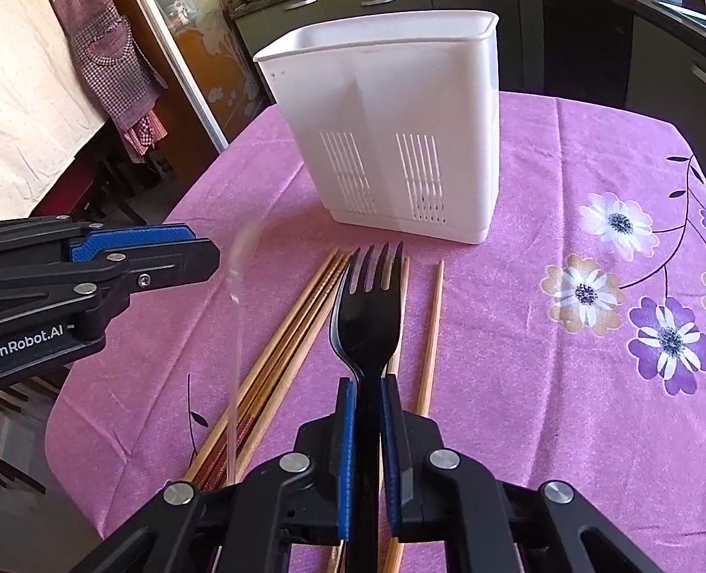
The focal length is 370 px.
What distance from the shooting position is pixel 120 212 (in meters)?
1.992

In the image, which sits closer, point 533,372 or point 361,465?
point 361,465

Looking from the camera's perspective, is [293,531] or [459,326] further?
[459,326]

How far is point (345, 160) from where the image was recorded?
0.243m

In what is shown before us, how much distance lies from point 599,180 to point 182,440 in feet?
1.331

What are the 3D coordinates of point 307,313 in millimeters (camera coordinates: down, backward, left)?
(20, -266, 33)

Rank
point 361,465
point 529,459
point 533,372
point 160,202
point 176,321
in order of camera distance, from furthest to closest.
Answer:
point 160,202
point 176,321
point 533,372
point 529,459
point 361,465

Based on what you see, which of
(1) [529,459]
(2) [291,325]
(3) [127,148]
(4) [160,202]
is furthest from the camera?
(4) [160,202]

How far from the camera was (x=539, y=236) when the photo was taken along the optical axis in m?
0.254

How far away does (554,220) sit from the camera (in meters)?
0.259

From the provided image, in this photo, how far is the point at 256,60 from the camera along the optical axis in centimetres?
19.5

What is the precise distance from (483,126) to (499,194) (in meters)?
0.120

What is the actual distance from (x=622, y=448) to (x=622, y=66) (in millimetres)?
1017

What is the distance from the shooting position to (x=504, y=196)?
287 millimetres

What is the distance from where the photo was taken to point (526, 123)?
13.45 inches

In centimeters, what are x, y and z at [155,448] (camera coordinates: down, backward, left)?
(12.0, -23.1, 14.9)

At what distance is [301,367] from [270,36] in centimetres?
171.2

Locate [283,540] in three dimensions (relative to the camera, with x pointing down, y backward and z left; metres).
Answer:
(0.049, -0.059, 0.014)

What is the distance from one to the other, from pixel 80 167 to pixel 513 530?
2.090 m

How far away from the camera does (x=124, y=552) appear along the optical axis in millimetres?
46

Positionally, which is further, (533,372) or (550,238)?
(550,238)

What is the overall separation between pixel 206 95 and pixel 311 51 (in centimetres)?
128.1

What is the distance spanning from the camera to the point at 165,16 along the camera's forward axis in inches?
35.79
